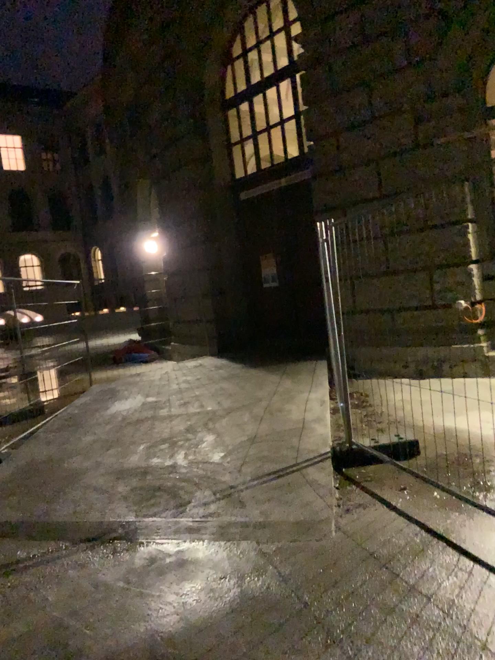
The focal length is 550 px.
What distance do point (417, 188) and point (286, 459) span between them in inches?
92.3

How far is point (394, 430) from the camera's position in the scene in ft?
12.5

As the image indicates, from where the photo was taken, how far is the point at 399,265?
11.6ft

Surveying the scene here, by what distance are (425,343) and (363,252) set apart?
3.03 feet

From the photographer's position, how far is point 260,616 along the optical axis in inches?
96.1

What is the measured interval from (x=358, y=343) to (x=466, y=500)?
1428mm

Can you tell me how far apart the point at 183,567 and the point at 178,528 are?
495mm

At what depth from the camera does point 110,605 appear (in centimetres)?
265

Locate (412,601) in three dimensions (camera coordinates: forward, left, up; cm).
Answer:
(245, -74, -124)

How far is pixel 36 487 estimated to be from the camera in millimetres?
4430

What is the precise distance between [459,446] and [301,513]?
3.48 feet

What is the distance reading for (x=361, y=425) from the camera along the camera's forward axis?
4422 millimetres

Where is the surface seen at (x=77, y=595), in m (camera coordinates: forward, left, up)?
(2.78, 0.85, -1.38)

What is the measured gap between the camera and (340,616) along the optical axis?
7.82 ft

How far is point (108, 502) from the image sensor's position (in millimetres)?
3953

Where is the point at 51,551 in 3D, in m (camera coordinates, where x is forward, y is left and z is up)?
(3.30, 1.17, -1.37)

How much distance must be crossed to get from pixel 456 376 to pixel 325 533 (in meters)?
1.18

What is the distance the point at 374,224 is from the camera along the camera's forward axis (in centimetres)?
381
